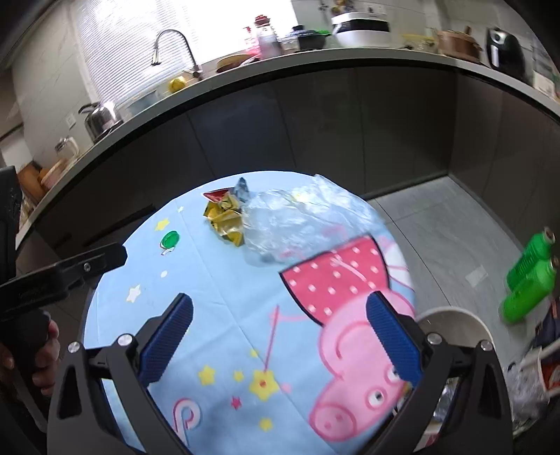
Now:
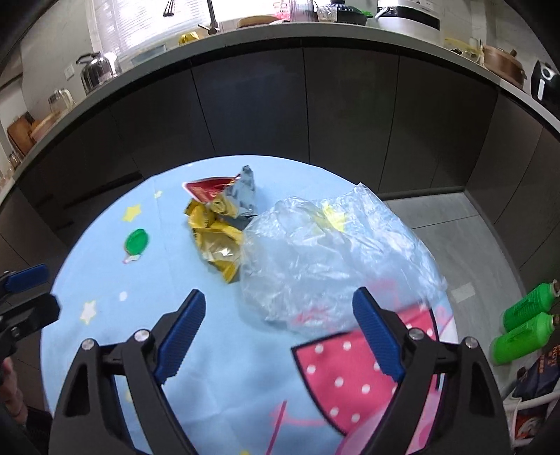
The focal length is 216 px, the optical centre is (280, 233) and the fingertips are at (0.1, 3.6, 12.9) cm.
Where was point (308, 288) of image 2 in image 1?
[283, 232]
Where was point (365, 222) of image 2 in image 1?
[321, 196]
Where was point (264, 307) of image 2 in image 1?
[259, 248]
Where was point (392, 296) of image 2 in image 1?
[341, 233]
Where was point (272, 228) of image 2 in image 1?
[258, 203]
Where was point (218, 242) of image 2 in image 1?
[229, 225]
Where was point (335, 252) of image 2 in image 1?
[296, 210]
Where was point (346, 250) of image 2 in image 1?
[304, 208]
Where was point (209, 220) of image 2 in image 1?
[221, 213]
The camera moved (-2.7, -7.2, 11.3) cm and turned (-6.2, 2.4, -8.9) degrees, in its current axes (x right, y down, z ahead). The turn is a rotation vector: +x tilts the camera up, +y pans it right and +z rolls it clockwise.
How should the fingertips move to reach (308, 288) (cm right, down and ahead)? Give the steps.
In image 1: (283, 232)
Lens distortion: small
Without the rotation = (283, 232) rotated by (6.2, -2.4, 8.9) degrees = (276, 208)
Parallax in y = 208 - 288 = -80 px
Pixels from centre = 208 - 233 = -25 px
Depth = (focal length * move down - pixels from centre * move ahead) / parallax = (216 * (-7.2) - (-25) * 11.3) / (-80) = (-1555.2 - (-282.5)) / (-80) = -1272.7 / (-80) = 15.9 cm
Right of the camera = (x - centre x) * depth / focal length = (308 - 280) * 15.9 / 216 = 2.1 cm
Down from the camera = (y - centre y) * depth / focal length = (288 - 233) * 15.9 / 216 = 4.0 cm
Offset = (right, down, depth) - fingertips = (2.1, 4.0, 15.9) - (0.1, 3.6, 12.9) = (2.0, 0.4, 3.0) cm
Would closing now pinch that exact spot? no
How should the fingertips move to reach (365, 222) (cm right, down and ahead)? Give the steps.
In image 1: (321, 196)
Lens distortion: too large to triangulate
Depth: about 21.4 cm
Right of the camera: about 8.9 cm
Down from the camera: about -1.1 cm
Offset = (right, down, depth) - fingertips = (8.9, -1.1, 21.4) - (0.1, 3.6, 12.9) = (8.8, -4.7, 8.5) cm
Would closing now pinch that exact spot? no
